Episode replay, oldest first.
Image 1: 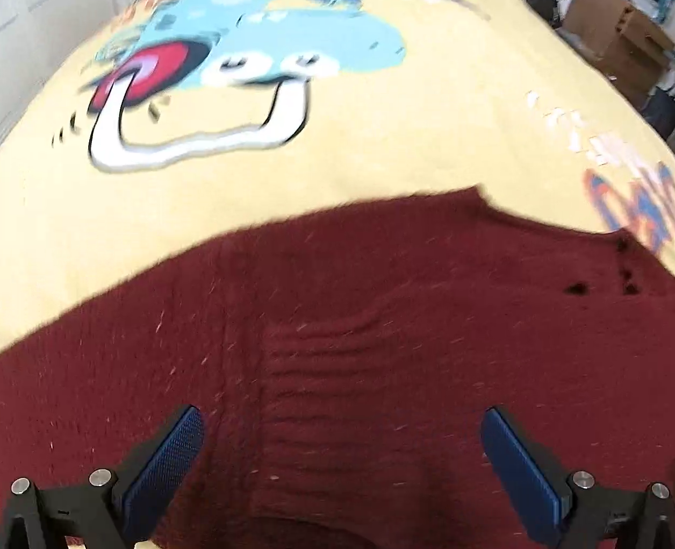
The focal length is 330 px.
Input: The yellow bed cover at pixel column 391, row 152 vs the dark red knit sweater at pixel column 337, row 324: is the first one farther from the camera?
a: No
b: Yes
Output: b
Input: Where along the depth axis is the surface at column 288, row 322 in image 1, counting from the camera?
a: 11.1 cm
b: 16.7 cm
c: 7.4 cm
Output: b
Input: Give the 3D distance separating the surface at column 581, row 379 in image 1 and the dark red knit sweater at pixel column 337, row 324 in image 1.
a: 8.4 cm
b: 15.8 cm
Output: b
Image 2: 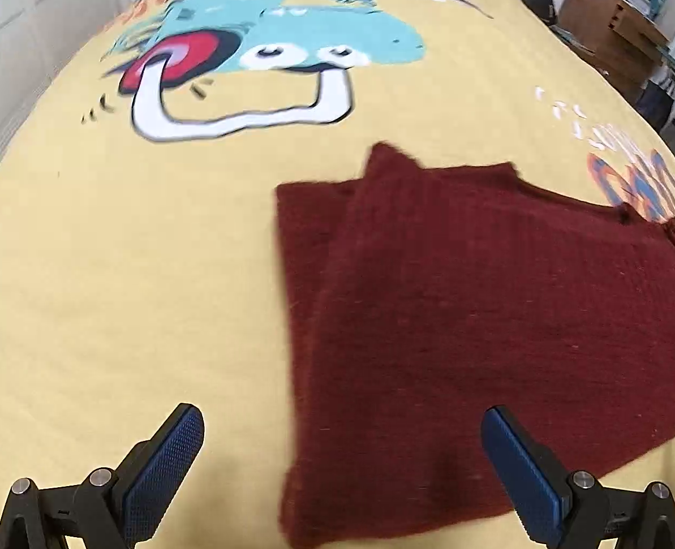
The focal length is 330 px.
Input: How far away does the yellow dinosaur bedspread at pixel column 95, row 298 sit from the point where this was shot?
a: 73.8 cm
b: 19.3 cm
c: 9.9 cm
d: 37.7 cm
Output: b
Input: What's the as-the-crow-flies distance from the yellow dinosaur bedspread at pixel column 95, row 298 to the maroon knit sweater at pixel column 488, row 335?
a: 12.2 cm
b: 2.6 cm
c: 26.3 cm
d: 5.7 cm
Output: c
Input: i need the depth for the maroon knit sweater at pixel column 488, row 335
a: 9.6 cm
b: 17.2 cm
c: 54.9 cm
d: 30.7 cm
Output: b
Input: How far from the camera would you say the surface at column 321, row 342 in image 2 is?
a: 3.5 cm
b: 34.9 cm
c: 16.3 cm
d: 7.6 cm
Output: c
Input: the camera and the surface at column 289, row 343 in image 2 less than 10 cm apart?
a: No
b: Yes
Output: a
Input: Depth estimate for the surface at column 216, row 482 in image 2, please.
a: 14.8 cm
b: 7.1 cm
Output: a
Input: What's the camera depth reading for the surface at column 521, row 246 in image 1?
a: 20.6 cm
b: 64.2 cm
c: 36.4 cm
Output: a
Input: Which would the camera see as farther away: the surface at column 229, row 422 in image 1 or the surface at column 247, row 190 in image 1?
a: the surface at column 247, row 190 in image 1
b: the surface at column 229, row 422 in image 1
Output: a
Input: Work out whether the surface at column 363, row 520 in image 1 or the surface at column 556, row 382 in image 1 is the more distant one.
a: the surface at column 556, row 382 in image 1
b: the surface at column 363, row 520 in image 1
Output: a
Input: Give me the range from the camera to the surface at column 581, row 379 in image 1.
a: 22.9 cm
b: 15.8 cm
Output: b
